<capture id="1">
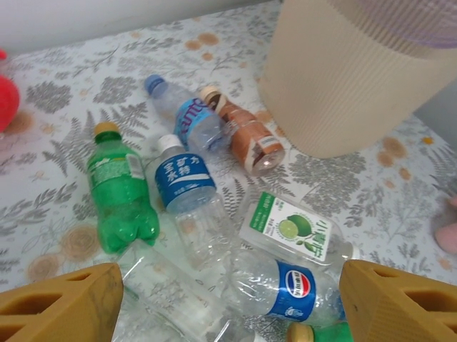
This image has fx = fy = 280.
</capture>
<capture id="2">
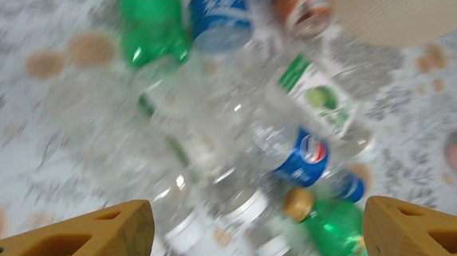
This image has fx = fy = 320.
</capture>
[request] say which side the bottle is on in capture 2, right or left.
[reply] right
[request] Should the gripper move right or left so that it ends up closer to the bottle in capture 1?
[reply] left
